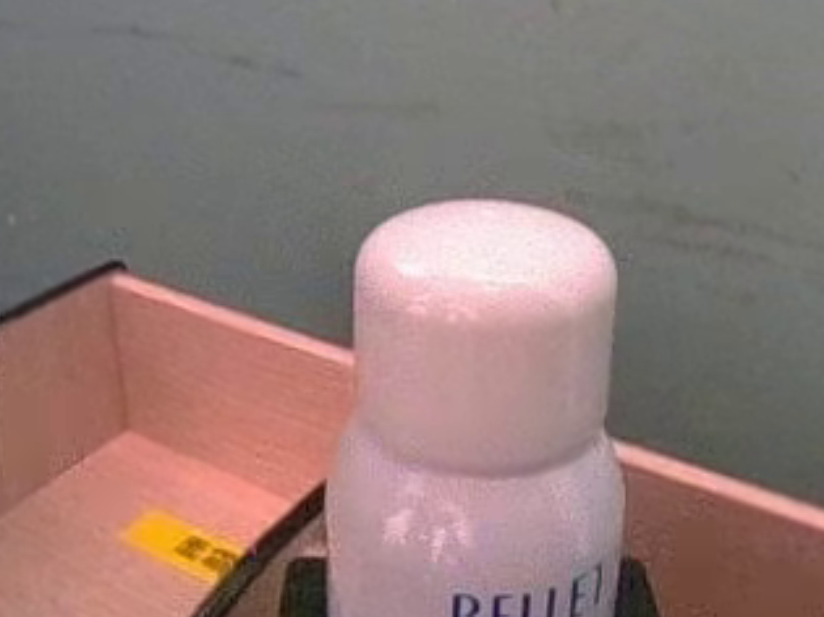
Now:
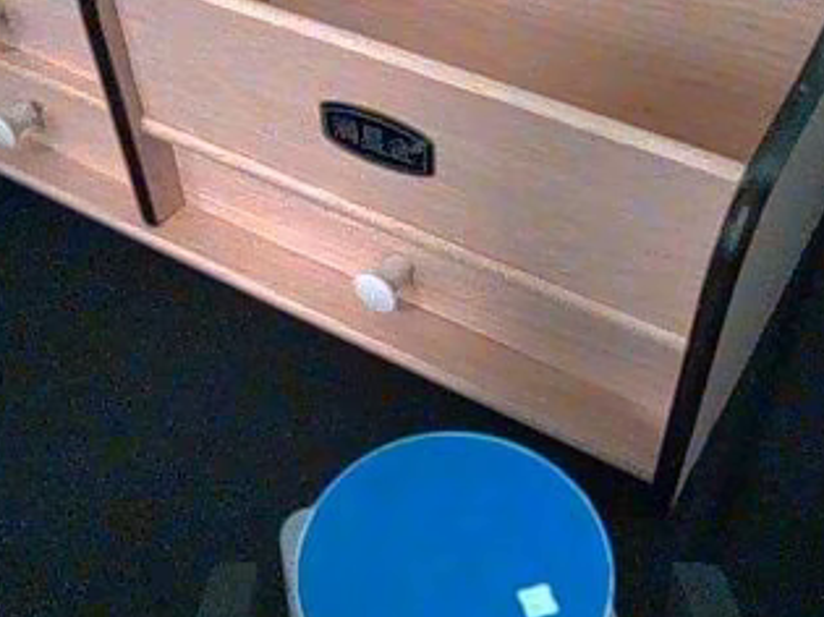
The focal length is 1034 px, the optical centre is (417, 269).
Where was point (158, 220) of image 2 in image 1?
out of view
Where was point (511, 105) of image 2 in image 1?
out of view
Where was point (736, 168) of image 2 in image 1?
out of view
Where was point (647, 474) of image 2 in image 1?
out of view
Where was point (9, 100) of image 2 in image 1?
out of view
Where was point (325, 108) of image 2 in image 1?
out of view
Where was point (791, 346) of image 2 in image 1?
out of view
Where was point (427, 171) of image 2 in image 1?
out of view
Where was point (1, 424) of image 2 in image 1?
out of view
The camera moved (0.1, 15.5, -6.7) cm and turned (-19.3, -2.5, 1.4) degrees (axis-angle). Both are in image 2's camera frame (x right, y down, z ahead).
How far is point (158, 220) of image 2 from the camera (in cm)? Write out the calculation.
Match in image 1: out of view, so can't triangulate
Depth ≈ 30.0 cm
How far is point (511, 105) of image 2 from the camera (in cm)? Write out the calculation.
Match in image 1: out of view, so can't triangulate
Depth ≈ 20.4 cm
